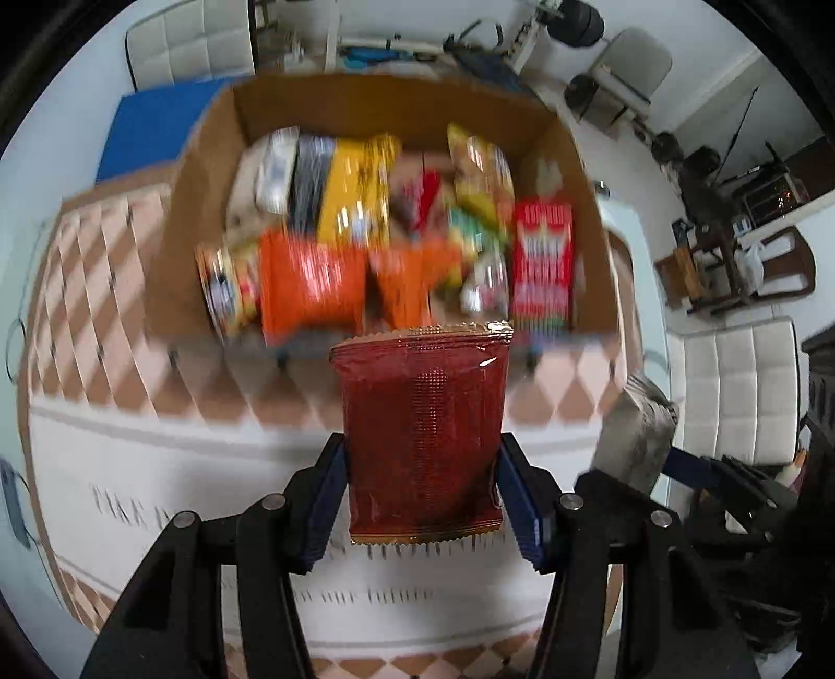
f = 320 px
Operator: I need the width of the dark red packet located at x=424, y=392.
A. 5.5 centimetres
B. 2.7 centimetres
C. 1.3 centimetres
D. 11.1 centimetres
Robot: A.
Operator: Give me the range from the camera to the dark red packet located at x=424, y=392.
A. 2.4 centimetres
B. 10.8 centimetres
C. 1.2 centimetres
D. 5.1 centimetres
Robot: B.
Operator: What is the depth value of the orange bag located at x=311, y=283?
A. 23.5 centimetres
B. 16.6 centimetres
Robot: A.
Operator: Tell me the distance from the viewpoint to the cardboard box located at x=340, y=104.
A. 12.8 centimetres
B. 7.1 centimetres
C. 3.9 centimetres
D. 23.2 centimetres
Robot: D.
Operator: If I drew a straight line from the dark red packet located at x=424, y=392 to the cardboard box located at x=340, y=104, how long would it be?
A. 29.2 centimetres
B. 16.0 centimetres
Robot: A.
